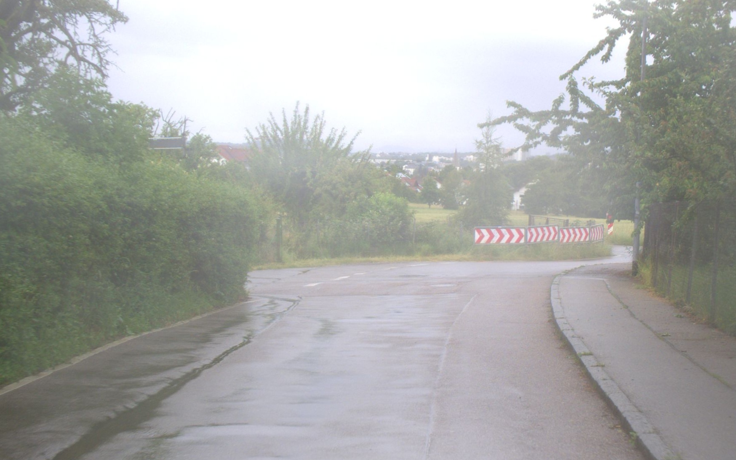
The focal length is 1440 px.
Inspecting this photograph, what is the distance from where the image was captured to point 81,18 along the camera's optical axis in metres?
19.9

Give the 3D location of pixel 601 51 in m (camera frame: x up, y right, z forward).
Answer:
(4.02, 5.28, 32.71)

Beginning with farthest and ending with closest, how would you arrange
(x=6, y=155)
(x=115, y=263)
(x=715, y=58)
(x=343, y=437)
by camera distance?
(x=715, y=58)
(x=115, y=263)
(x=6, y=155)
(x=343, y=437)

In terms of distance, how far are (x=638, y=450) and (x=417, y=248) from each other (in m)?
41.4

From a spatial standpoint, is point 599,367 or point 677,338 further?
point 677,338

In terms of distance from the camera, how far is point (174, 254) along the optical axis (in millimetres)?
18053

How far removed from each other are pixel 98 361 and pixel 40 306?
1340mm

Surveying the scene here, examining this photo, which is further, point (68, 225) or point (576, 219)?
point (576, 219)

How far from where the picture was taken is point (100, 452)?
28.3ft

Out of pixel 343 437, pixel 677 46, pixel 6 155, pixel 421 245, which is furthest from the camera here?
pixel 421 245

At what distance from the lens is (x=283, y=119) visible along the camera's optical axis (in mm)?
69476

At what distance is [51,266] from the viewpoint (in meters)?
12.5

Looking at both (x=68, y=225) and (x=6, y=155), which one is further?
(x=68, y=225)

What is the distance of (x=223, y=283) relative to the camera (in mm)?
21643

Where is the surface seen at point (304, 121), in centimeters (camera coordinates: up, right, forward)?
(525, -311, 7043)

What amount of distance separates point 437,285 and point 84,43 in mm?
12320

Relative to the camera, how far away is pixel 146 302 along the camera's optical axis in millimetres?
16932

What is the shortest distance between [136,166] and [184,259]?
2.35 meters

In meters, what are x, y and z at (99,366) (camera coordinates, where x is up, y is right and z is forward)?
(-1.24, -2.46, 13.18)

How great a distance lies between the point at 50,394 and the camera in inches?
433

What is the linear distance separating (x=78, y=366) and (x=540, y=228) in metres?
40.3

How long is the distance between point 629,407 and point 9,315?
4747 mm

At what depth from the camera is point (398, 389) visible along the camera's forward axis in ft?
38.8
